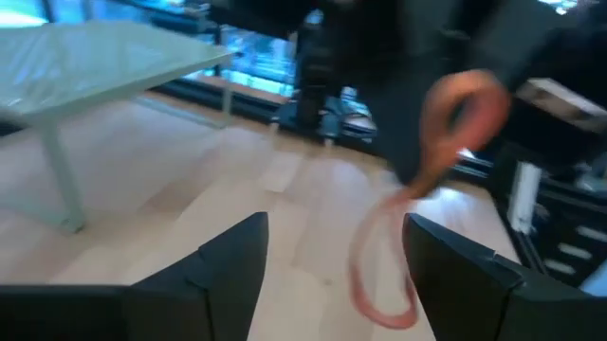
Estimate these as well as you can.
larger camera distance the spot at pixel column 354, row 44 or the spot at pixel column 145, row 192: The spot at pixel column 145, row 192
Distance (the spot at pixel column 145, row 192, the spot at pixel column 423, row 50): 15 inches
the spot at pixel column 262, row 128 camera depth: 23 inches
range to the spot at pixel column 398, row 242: 15 inches
